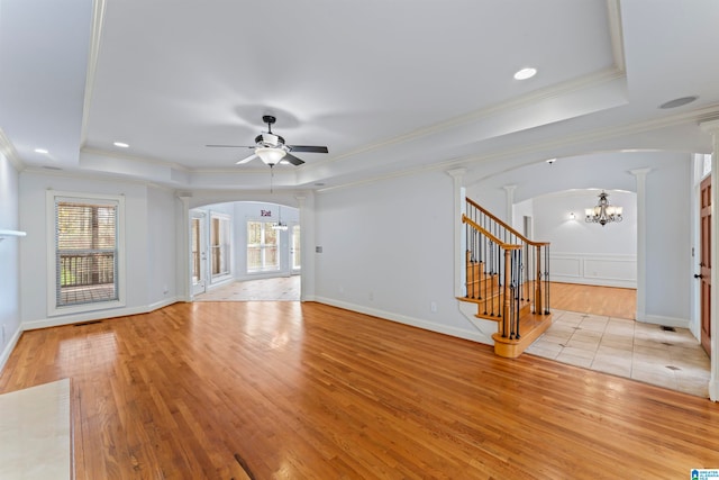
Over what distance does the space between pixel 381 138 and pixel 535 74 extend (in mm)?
1962

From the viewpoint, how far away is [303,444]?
209 cm

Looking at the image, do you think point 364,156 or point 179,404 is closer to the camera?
point 179,404

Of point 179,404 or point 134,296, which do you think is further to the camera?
point 134,296

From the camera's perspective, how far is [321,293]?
21.2 ft

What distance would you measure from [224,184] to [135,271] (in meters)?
2.21

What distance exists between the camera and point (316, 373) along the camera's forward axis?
10.3ft

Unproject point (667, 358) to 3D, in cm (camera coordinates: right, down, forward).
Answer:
(350, 134, 347)

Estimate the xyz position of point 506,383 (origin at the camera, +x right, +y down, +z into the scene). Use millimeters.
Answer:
(1396, 1370, 2920)

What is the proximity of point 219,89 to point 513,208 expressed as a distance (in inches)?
267

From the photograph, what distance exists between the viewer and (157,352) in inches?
147

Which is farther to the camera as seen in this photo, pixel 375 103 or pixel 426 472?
pixel 375 103

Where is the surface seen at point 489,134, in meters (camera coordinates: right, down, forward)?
(1.37, -1.11, 3.23)

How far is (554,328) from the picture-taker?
15.1 ft

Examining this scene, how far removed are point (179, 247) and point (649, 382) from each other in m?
7.53

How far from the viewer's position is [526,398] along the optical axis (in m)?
2.66

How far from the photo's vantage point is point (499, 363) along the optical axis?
339 cm

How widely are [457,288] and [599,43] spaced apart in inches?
116

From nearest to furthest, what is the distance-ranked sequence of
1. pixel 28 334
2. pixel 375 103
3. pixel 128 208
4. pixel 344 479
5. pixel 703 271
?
1. pixel 344 479
2. pixel 375 103
3. pixel 703 271
4. pixel 28 334
5. pixel 128 208

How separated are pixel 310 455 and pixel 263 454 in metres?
0.31

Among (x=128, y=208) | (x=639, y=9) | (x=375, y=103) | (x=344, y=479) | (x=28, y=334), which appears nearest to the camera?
(x=639, y=9)

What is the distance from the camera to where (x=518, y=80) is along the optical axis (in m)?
2.61

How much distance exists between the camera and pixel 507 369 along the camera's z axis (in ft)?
10.6
